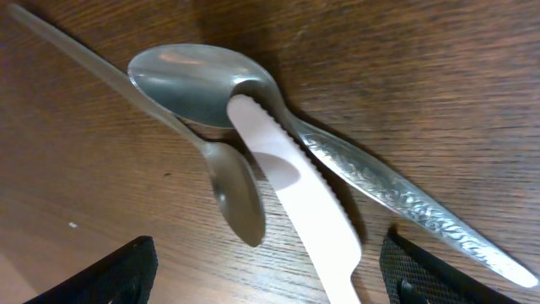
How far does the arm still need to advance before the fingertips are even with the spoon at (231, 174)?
1.6 cm
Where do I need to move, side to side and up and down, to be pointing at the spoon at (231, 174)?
1.3 cm to the left / 2.1 cm up
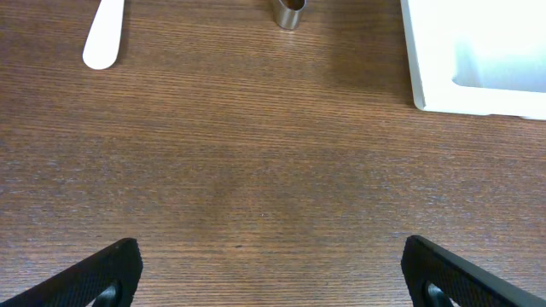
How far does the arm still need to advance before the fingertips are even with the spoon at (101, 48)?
13.4 cm
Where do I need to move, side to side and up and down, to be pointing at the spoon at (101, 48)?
12.0 cm to the left / 5.5 cm up
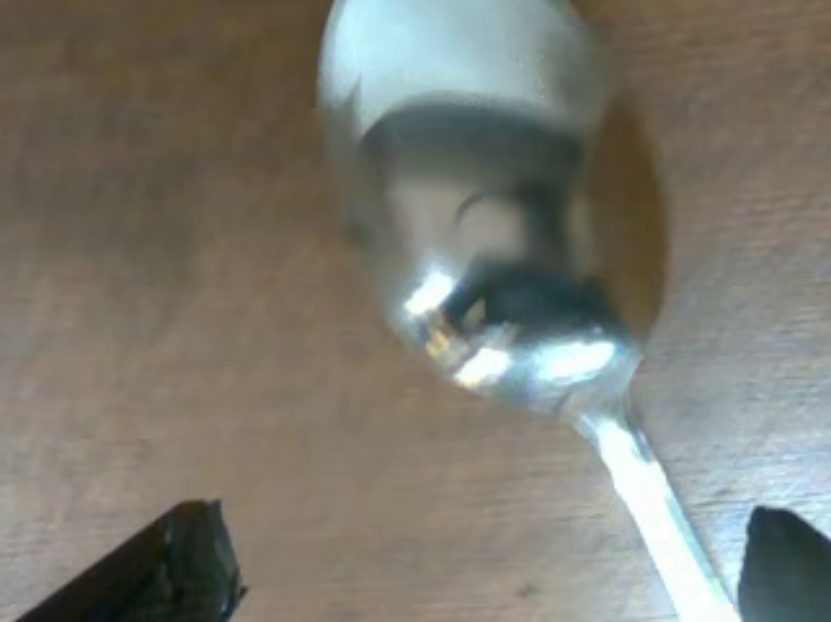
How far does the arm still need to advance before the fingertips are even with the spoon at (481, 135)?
3.3 cm
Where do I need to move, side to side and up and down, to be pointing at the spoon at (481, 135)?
0.0 cm to the right / 3.8 cm up
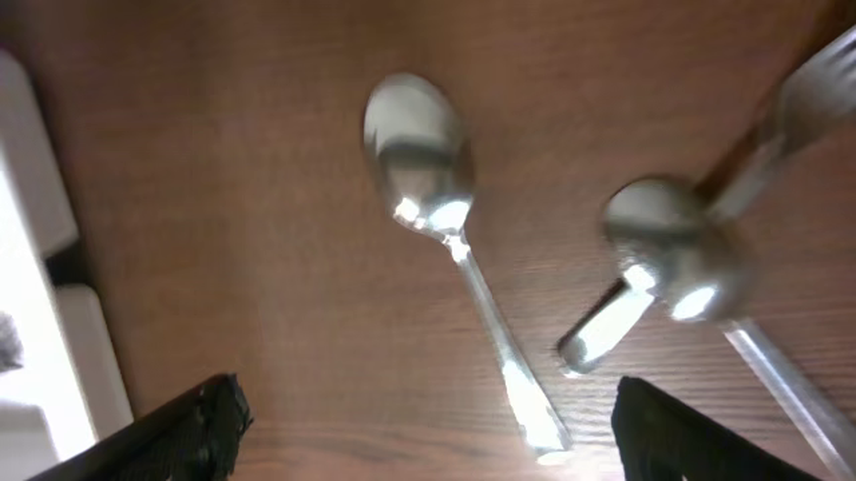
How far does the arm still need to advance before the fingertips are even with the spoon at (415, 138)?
11.1 cm
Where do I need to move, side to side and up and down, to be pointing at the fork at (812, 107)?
15.1 cm to the right / 4.8 cm up
